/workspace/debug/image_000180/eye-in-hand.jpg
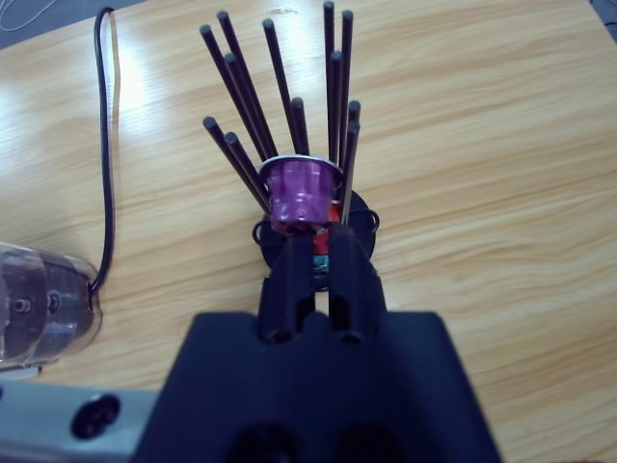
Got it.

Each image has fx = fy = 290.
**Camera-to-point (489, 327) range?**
Approximately 25.4 cm

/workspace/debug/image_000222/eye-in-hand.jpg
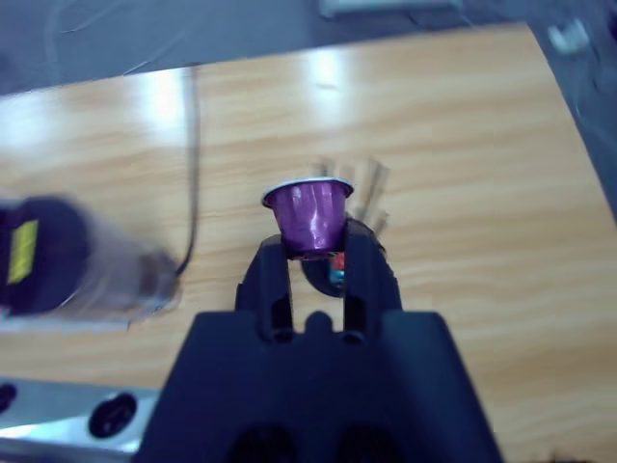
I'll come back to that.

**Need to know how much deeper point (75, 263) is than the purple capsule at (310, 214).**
Approximately 11.1 cm

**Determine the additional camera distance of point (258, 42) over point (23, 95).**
Approximately 97.3 cm

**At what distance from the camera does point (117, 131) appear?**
Approximately 44.9 cm

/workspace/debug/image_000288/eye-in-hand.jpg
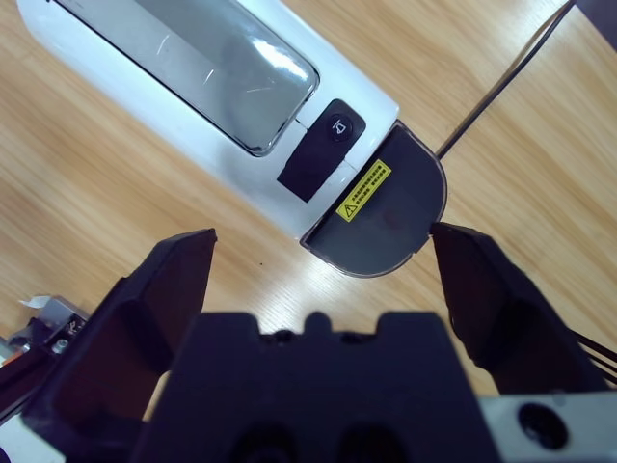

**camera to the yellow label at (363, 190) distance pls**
Approximately 19.4 cm

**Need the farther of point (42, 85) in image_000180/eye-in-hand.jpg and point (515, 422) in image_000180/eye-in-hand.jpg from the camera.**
Point (42, 85) in image_000180/eye-in-hand.jpg

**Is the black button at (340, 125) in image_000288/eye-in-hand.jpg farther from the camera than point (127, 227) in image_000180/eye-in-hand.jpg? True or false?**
False

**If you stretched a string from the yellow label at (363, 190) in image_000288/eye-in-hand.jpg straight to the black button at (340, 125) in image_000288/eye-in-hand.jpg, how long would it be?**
Approximately 6.5 cm

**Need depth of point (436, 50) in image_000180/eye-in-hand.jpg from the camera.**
Approximately 32.1 cm

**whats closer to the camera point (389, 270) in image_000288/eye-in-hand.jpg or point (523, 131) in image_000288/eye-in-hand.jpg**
Point (389, 270) in image_000288/eye-in-hand.jpg

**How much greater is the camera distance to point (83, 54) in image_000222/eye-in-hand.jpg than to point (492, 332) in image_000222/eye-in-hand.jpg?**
Approximately 108.8 cm

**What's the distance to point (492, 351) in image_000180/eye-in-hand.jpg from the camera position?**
Approximately 24.9 cm

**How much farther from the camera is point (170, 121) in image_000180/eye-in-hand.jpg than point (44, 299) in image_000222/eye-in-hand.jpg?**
10.4 cm

